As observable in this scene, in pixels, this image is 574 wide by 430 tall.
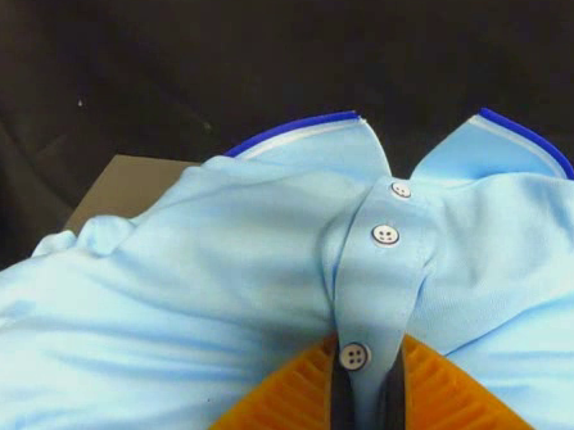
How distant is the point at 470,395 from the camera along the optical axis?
0.10 m

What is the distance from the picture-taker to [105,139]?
2.744ft

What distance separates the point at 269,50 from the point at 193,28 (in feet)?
0.43

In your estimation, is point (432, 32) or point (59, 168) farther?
point (59, 168)

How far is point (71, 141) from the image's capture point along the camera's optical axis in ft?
2.71

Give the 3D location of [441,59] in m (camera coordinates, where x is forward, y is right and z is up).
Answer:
(0.549, 0.221, 0.263)

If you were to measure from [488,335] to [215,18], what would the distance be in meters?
0.61

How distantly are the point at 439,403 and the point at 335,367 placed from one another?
0.04 metres

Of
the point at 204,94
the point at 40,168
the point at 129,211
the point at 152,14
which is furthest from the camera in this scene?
the point at 40,168

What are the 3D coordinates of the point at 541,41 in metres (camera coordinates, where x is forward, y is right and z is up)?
(0.478, 0.360, 0.287)

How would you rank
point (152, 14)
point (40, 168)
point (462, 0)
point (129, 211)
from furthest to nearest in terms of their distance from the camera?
point (40, 168) → point (152, 14) → point (462, 0) → point (129, 211)

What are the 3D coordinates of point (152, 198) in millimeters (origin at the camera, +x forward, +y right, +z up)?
(261, -87, 10)

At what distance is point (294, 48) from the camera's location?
585 mm

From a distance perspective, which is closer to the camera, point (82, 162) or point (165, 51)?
point (165, 51)

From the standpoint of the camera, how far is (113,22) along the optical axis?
1.958ft

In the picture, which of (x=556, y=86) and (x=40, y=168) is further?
(x=40, y=168)

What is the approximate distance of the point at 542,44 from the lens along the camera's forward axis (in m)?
0.48

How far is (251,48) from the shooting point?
600 mm

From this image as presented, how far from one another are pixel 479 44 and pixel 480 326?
0.54m

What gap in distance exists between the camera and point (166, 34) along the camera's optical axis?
602 mm

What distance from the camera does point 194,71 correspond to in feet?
2.15

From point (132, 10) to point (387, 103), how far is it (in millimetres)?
456

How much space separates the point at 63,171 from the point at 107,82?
295 mm
